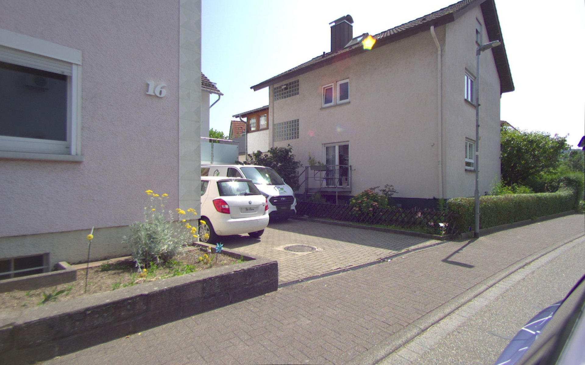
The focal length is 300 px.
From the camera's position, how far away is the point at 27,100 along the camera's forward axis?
20.8ft

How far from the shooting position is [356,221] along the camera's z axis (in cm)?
982

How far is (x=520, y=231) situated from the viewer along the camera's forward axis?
8.59m

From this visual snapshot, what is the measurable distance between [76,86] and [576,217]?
16.4m

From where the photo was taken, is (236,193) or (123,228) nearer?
(123,228)

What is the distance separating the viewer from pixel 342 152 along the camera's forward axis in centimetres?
1708

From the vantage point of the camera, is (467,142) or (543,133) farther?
(543,133)

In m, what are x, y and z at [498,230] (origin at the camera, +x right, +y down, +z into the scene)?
(6.08, 1.43, 8.78)

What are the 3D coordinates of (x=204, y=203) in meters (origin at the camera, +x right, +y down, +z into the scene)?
(-1.86, 0.52, 6.65)

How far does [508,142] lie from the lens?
672 inches

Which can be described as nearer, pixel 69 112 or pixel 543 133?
pixel 69 112

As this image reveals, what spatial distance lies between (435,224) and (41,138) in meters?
8.18

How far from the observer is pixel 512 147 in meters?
16.6

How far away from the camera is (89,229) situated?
4133mm

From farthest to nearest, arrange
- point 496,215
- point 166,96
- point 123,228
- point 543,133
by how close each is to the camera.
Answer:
1. point 543,133
2. point 496,215
3. point 166,96
4. point 123,228

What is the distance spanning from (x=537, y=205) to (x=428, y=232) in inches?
246

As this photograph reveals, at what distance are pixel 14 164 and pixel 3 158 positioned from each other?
0.11m

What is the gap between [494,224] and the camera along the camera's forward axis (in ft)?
29.2

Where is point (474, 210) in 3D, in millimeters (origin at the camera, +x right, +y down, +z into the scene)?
(4871, 780, 7934)

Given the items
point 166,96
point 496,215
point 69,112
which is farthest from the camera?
point 496,215

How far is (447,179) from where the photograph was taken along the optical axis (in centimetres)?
1059

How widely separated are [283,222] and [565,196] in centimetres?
1239

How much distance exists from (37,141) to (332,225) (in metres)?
7.60
